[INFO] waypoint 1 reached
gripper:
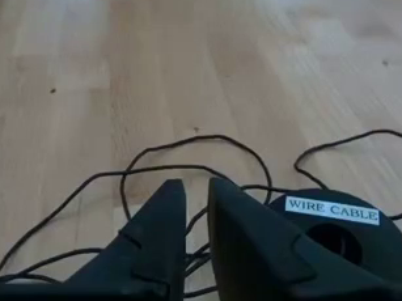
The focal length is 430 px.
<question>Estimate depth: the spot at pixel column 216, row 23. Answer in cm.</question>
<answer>39.9 centimeters</answer>
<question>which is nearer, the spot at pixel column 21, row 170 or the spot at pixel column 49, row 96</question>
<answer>the spot at pixel column 21, row 170</answer>
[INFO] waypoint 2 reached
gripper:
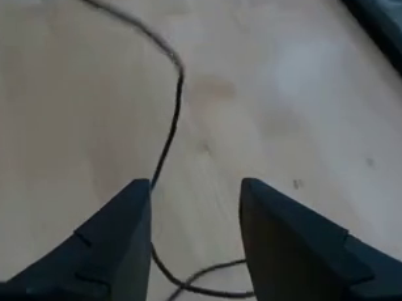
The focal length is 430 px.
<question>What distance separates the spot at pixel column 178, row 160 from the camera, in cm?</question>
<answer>29.6 centimeters</answer>
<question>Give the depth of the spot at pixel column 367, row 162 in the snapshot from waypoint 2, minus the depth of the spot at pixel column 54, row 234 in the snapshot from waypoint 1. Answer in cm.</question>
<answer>11.6 centimeters</answer>
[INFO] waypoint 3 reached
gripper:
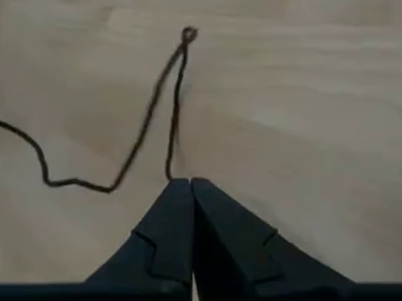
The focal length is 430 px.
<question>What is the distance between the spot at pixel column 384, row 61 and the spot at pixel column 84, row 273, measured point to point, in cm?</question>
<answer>17.8 centimeters</answer>
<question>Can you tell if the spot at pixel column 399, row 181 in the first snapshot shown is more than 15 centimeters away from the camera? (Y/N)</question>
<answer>Y</answer>
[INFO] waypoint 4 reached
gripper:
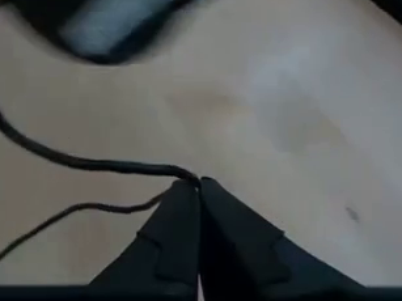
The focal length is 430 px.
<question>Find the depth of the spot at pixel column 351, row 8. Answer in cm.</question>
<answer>34.3 centimeters</answer>
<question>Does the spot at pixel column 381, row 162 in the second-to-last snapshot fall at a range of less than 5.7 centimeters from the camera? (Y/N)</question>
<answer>N</answer>
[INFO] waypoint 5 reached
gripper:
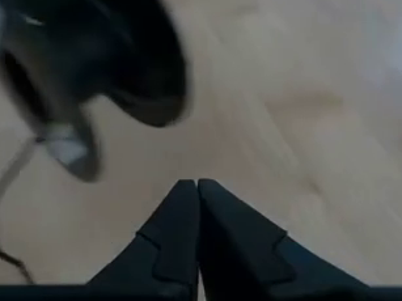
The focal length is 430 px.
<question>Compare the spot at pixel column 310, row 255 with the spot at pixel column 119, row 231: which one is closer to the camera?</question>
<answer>the spot at pixel column 310, row 255</answer>
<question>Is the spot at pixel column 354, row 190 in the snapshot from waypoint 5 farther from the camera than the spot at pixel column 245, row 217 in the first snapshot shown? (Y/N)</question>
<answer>Y</answer>
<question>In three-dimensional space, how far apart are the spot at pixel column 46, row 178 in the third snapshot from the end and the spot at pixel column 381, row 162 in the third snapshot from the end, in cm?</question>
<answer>20.3 centimeters</answer>
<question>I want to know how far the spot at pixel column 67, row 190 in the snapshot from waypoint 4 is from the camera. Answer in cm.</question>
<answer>19.6 centimeters</answer>
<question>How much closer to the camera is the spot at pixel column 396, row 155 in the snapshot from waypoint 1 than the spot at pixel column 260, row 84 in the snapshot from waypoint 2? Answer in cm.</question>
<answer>7.0 centimeters</answer>
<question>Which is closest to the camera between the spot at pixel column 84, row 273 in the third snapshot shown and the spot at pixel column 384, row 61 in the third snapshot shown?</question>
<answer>the spot at pixel column 384, row 61 in the third snapshot shown</answer>
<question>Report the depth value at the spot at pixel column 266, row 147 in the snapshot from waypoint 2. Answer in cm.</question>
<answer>32.3 centimeters</answer>
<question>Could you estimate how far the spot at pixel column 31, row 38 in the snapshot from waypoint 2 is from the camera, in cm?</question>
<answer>31.5 centimeters</answer>
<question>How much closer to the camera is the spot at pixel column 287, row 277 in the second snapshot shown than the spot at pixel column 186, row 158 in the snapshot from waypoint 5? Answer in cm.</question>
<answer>16.0 centimeters</answer>
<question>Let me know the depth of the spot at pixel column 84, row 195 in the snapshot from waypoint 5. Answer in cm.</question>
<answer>22.8 centimeters</answer>
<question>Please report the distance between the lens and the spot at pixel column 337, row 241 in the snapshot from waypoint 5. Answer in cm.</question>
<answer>21.1 centimeters</answer>
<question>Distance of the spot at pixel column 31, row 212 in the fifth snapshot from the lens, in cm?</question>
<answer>22.4 centimeters</answer>
